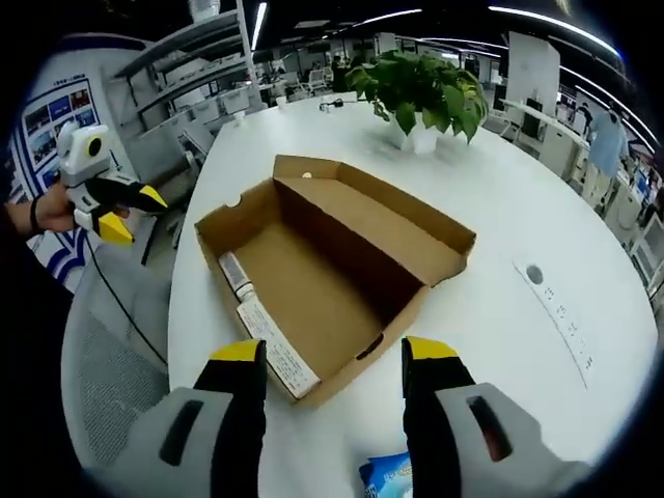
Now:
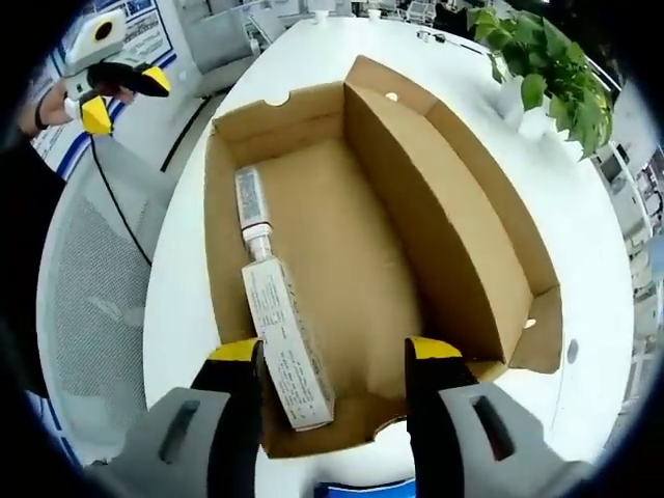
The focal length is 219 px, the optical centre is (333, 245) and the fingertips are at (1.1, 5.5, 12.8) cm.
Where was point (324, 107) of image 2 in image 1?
[265, 199]
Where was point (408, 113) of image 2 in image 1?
[323, 182]
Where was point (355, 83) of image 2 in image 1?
[280, 176]
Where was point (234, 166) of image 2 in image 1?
[215, 255]
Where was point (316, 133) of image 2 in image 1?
[265, 219]
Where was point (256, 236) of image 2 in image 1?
[246, 291]
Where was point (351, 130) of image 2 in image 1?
[287, 210]
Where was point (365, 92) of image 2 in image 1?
[289, 180]
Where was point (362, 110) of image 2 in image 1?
[290, 194]
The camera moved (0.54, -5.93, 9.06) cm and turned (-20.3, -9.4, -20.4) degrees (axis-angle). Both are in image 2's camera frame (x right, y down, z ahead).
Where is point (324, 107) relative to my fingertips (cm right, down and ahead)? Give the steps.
Same point in image 1: (265, 199)
Lens distortion: too large to triangulate
Estimated depth ≈ 21.3 cm
Right of the camera ≈ -1.0 cm
Down from the camera ≈ -15.6 cm
Offset = (right, down, depth) - fingertips = (-1.0, -15.6, 21.3) - (1.1, 5.5, 12.8) = (-2.1, -21.1, 8.5) cm
Between the fingers? no
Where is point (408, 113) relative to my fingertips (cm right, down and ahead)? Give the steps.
Same point in image 1: (323, 182)
Lens distortion: too large to triangulate
Estimated depth ≈ 22.7 cm
Right of the camera ≈ 9.4 cm
Down from the camera ≈ -16.5 cm
Offset = (right, down, depth) - fingertips = (9.4, -16.5, 22.7) - (1.1, 5.5, 12.8) = (8.3, -22.0, 9.9) cm
Between the fingers? no
